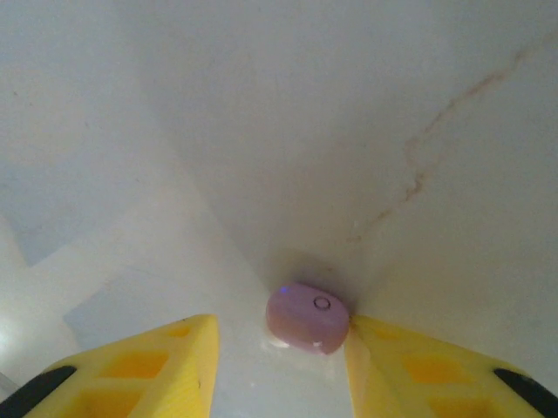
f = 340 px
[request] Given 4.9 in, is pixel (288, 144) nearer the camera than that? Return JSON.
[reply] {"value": true}
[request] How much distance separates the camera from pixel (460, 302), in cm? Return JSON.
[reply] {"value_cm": 7.2}
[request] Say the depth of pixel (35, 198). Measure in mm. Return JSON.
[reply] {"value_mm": 148}
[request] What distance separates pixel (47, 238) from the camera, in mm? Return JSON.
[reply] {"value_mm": 163}
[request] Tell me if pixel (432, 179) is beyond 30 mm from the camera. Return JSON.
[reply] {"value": true}
